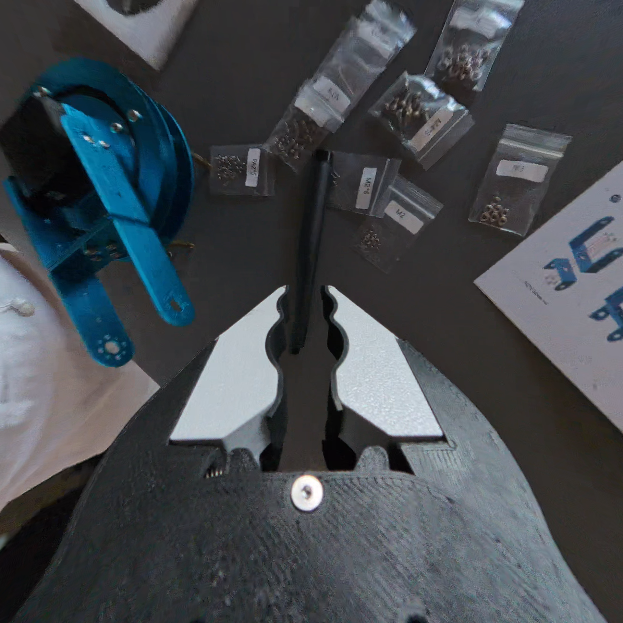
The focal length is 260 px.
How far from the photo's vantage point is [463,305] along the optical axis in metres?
0.199

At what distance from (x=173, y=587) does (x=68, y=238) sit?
20.2 centimetres

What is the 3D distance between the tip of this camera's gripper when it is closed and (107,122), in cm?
16.1

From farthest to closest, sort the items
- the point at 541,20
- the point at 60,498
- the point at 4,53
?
the point at 60,498 > the point at 4,53 > the point at 541,20

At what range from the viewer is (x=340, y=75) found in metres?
0.190

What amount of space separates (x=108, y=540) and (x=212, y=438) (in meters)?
0.023

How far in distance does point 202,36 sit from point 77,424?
0.417m

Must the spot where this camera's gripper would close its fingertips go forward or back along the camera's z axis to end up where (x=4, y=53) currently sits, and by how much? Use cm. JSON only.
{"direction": "forward", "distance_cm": 10.4}

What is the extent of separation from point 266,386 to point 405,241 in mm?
169

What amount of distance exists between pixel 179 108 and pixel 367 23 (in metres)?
0.162

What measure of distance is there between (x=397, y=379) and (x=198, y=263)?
219mm

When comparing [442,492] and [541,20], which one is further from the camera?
[541,20]

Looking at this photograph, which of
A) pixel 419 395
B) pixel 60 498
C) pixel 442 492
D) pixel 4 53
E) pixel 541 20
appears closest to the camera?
pixel 442 492

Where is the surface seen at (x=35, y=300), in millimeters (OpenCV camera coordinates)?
(-307, -12, 291)

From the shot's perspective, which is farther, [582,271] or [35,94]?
[582,271]

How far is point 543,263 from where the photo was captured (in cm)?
18.3

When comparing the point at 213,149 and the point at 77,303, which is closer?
the point at 77,303

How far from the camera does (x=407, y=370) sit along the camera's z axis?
0.082 meters

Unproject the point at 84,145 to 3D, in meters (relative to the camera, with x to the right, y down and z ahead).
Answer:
(-0.120, -0.088, 0.138)

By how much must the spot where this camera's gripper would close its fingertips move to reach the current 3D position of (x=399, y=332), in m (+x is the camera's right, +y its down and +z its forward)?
(0.073, 0.030, 0.059)

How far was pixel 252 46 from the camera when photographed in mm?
207

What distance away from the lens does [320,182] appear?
0.197 metres

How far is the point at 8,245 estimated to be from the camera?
11.70 inches

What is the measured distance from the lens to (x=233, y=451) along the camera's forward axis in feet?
0.199

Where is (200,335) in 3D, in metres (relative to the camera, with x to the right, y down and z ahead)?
(-0.107, 0.023, 0.253)

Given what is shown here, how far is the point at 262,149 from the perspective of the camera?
0.707 ft

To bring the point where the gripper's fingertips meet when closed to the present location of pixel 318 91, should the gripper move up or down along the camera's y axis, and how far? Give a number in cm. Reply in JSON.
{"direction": "up", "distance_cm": 14.9}
